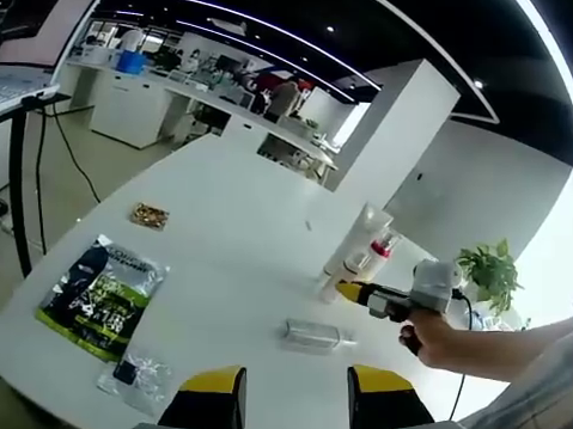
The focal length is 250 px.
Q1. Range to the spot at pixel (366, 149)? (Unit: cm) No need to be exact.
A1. about 265 cm

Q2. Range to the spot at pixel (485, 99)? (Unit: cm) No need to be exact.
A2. about 211 cm

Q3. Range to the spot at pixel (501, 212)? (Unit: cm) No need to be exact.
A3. about 201 cm

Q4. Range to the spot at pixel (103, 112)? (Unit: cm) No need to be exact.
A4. about 200 cm

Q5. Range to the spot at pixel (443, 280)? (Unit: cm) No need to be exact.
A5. about 29 cm

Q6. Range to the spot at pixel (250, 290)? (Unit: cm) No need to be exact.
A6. about 36 cm

